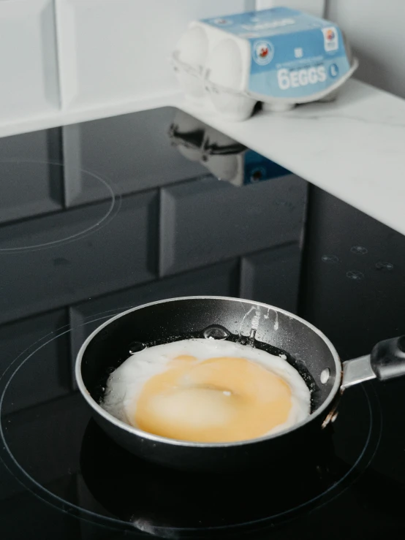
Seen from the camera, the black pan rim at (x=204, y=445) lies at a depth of 58 centimetres.
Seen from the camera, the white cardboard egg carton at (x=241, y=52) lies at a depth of 95 centimetres.
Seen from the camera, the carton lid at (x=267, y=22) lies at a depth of 101 centimetres.
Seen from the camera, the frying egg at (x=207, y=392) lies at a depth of 62 centimetres.
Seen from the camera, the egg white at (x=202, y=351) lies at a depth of 67 centimetres.
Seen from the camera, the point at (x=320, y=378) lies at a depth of 65 centimetres.
